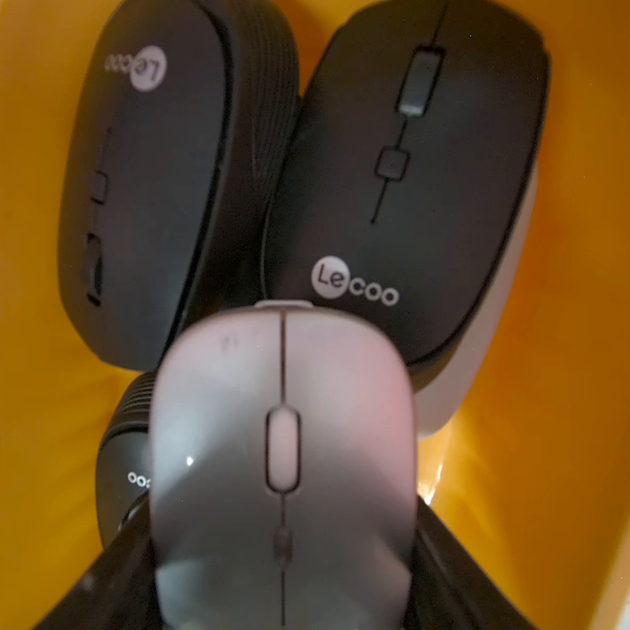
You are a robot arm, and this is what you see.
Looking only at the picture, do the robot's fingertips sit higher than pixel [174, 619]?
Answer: Yes
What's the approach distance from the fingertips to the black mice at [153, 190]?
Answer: 23 mm
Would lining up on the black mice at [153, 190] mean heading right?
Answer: No
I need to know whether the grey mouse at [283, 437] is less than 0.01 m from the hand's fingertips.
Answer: No
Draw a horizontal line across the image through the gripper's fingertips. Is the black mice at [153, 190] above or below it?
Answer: Above
